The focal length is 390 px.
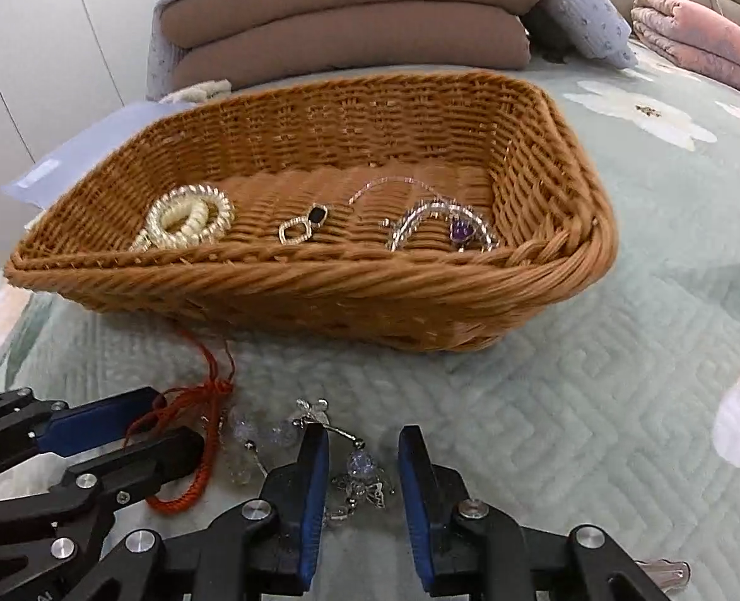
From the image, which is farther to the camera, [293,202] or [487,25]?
[487,25]

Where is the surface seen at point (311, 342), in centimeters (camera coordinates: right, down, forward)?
(-2.4, 1.7, 15.7)

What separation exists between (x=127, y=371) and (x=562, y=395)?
0.195 metres

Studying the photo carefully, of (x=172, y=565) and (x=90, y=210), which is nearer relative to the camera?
(x=172, y=565)

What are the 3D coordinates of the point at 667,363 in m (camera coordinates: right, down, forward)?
(0.122, 0.022, 0.122)

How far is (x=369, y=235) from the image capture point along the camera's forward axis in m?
0.174

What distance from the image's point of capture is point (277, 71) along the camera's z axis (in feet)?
1.750

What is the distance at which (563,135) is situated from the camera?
129 mm

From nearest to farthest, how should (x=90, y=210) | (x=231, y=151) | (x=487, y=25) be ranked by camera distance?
(x=90, y=210), (x=231, y=151), (x=487, y=25)

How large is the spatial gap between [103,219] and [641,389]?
0.314 m

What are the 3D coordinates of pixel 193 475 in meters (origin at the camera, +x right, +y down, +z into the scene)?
(-0.065, 0.063, 0.122)

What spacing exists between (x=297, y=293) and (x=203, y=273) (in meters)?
0.029

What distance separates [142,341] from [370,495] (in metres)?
0.141

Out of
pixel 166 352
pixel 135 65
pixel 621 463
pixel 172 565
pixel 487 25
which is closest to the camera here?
pixel 172 565

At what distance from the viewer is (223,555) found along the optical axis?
0.057 m

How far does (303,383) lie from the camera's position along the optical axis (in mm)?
144

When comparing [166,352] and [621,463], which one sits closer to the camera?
[621,463]

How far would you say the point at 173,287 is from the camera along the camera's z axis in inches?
4.10

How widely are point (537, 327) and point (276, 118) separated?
0.692 ft

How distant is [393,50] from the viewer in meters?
0.479

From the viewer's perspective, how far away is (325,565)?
3.79 inches

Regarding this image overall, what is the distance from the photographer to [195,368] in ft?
0.515

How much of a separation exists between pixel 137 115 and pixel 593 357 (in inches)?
22.72
